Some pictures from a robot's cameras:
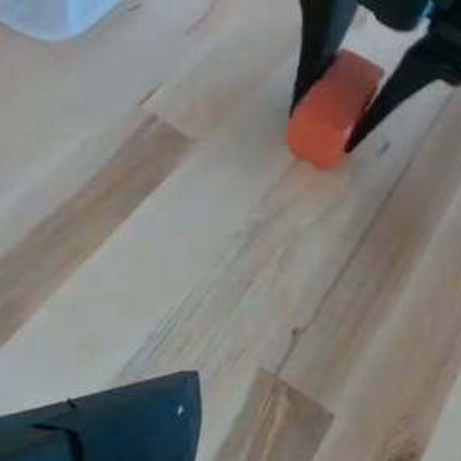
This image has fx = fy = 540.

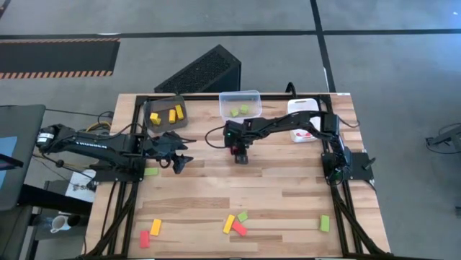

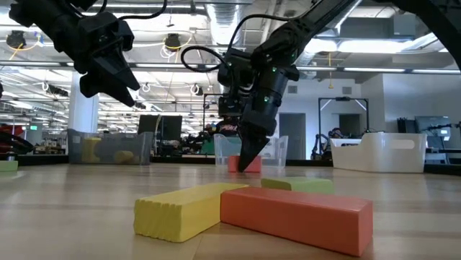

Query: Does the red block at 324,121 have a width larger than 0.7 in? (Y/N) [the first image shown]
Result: Y
